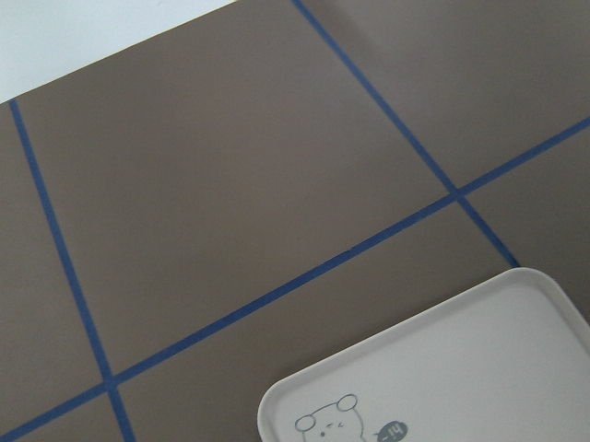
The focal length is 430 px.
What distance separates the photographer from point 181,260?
0.45 m

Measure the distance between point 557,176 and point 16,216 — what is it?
60.0 centimetres

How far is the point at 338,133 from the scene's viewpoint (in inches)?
19.67

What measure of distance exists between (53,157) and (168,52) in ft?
0.65

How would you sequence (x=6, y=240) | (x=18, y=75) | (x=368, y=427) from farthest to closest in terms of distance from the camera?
(x=18, y=75) → (x=6, y=240) → (x=368, y=427)

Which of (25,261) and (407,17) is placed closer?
(25,261)

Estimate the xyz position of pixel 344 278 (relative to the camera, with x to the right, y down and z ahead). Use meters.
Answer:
(0.049, 0.055, 0.431)

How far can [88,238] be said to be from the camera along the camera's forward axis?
46.8 centimetres

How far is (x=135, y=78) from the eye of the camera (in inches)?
21.71

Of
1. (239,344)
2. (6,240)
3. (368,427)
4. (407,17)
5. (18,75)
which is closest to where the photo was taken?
(368,427)

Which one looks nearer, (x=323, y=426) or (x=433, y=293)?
(x=323, y=426)

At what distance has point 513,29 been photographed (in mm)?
543

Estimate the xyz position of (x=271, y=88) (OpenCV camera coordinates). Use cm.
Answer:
(-3.0, -16.7, 53.1)

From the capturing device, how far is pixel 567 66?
20.27 inches

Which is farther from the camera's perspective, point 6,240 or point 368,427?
point 6,240

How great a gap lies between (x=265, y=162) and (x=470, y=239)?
237mm

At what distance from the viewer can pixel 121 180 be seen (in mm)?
495

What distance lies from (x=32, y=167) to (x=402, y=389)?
1.572 ft

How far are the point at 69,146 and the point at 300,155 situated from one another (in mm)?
279

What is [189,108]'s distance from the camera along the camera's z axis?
528 millimetres

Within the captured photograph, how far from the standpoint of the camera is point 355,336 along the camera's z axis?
409 millimetres

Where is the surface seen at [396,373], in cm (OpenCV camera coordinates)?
(9.3, 13.7, 39.2)

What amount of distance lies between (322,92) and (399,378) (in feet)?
1.10
